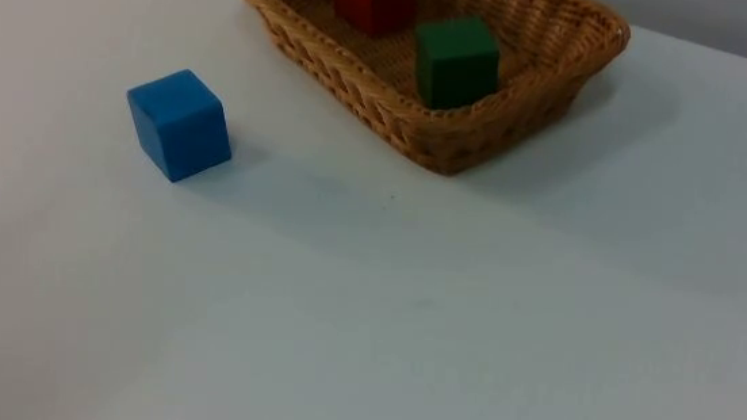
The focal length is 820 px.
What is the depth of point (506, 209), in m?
0.569
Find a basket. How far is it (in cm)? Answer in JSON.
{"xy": [489, 130], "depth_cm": 56.5}
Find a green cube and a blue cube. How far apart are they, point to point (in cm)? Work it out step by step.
Green cube: pixel (456, 61), depth ≈ 57.8 cm
Blue cube: pixel (180, 123), depth ≈ 56.0 cm
Difference in the image plane ≈ 19.4 cm
Depth difference = 57.8 - 56.0 = 1.8 cm
Distance = √(difference in the image plane² + depth difference²) = √(19.4² + 1.8²) = 19.5 cm
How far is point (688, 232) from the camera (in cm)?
55.4
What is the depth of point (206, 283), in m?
0.525
